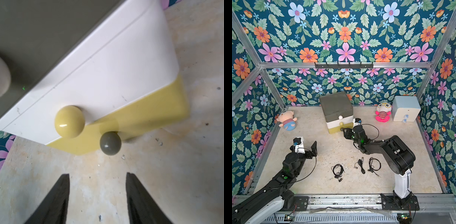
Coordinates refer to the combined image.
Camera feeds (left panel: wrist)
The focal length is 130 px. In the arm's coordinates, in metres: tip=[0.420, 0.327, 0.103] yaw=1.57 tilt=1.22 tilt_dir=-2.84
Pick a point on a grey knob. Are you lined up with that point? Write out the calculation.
Grey knob: at (110, 143)
Going straight down, the gripper lands at: (141, 192)
Error right in the picture: about -0.010 m
Error up in the picture: about 0.046 m
Picture right, in the arm's axes = (cos(yaw), sin(yaw)) = (cos(1.57), sin(1.57)) = (0.001, 1.000)
Picture up, in the arm's axes = (-sin(yaw), cos(yaw)) = (-1.000, 0.001)
Move = error right * picture right + error up * picture up = -0.010 * (0.001, 1.000) + 0.046 * (-1.000, 0.001) = (-0.046, -0.010) m
Target = tip + move = (0.420, 0.327) + (-0.046, -0.010) = (0.374, 0.317) m
Distance to move = sqrt((-0.046)^2 + (-0.010)^2) = 0.047 m
Lined up (within 0.02 m)? 0.047 >= 0.02, so no
